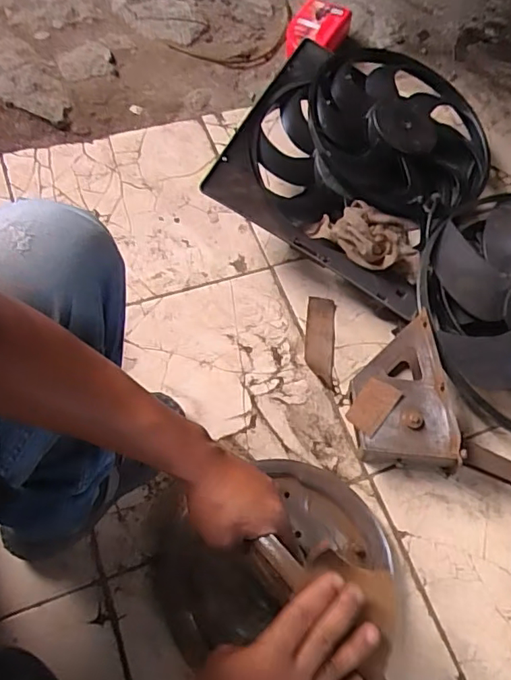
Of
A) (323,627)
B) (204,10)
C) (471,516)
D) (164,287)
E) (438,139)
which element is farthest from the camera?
(204,10)

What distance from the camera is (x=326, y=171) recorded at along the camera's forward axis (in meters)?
0.928

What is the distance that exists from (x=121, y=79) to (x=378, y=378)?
2.450 feet

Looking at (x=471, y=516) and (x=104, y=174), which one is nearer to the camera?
(x=471, y=516)

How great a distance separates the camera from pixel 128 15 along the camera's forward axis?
109.7cm

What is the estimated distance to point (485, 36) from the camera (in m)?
1.233

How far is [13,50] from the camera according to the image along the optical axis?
99.1 centimetres

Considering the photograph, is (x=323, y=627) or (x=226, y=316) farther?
(x=226, y=316)

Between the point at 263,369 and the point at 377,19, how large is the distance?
0.892 m

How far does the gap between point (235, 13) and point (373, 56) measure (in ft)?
1.179

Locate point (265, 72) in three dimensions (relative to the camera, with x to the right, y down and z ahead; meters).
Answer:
(0.020, -0.557, 1.103)

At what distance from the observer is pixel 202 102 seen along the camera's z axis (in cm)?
104.0

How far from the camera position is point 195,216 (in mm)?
944

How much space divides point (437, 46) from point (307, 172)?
0.571m

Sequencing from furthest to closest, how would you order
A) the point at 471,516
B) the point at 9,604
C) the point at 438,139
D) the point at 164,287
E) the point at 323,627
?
the point at 438,139, the point at 164,287, the point at 471,516, the point at 9,604, the point at 323,627

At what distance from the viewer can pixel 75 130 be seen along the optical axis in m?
0.960

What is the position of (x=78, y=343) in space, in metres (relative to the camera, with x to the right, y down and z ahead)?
(-0.136, 0.002, 0.408)

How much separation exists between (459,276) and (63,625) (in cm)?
77.6

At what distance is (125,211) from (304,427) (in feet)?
1.579

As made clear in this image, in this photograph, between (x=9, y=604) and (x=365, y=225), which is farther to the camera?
(x=365, y=225)

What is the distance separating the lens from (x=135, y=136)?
0.991m

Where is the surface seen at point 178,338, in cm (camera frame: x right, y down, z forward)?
(-12.3, -0.3, 84.8)

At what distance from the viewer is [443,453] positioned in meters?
0.746
